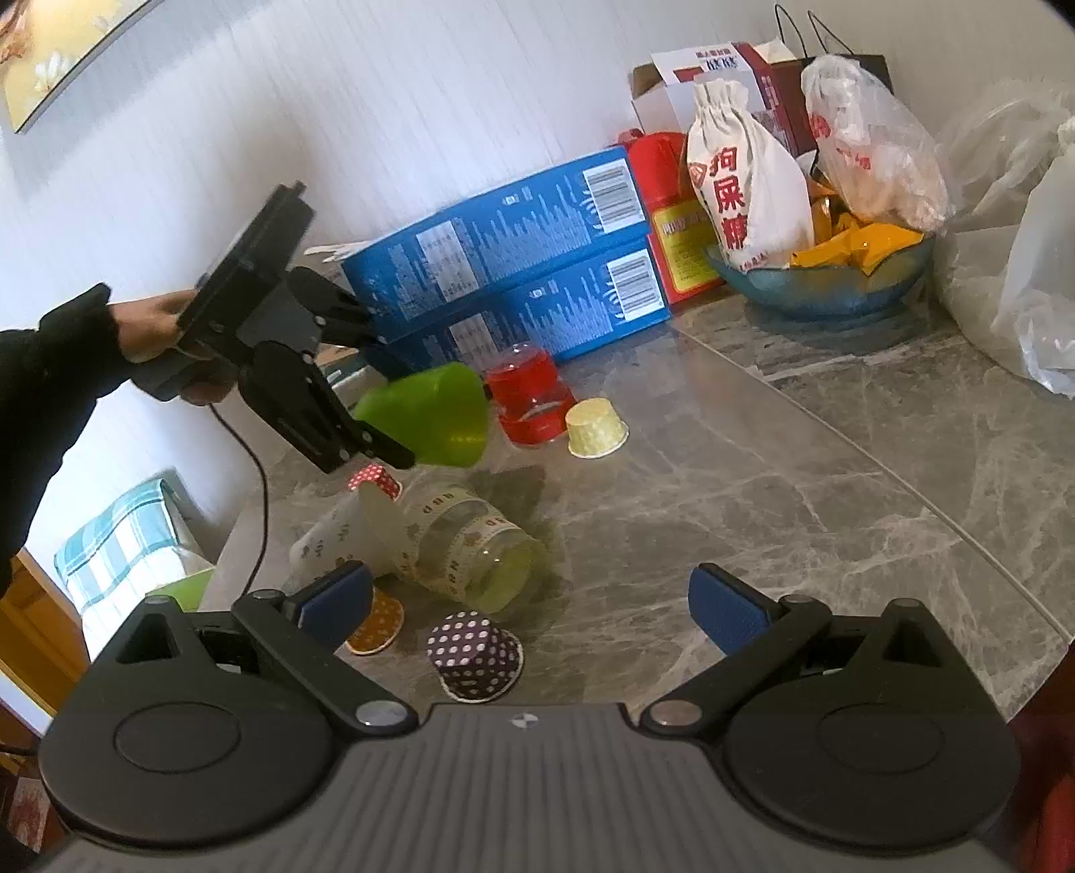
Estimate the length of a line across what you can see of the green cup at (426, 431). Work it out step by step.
Actual size ≈ 6.3 cm
Opposite edges: (410, 376), (436, 464)
Size in the image = √((436 − 410)² + (464 − 376)²) = 92 px
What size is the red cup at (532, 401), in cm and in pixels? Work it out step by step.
Actual size ≈ 8.4 cm
Opposite edges: (506, 350), (551, 439)
Size in the image = √((551 − 506)² + (439 − 350)²) = 100 px
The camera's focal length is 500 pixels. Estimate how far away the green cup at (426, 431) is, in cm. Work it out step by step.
Depth = focal length × actual size ÷ size in the image = 500 × 6.3 ÷ 92 = 34.2 cm
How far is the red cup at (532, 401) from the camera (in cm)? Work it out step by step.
Depth = focal length × actual size ÷ size in the image = 500 × 8.4 ÷ 100 = 42.0 cm
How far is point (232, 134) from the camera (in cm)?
53.6
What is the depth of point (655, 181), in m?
0.480
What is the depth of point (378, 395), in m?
0.340
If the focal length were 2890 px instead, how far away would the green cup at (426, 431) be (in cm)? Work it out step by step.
Depth = focal length × actual size ÷ size in the image = 2890 × 6.3 ÷ 92 = 197.9 cm
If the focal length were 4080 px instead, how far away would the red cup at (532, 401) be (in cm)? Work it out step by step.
Depth = focal length × actual size ÷ size in the image = 4080 × 8.4 ÷ 100 = 342.7 cm
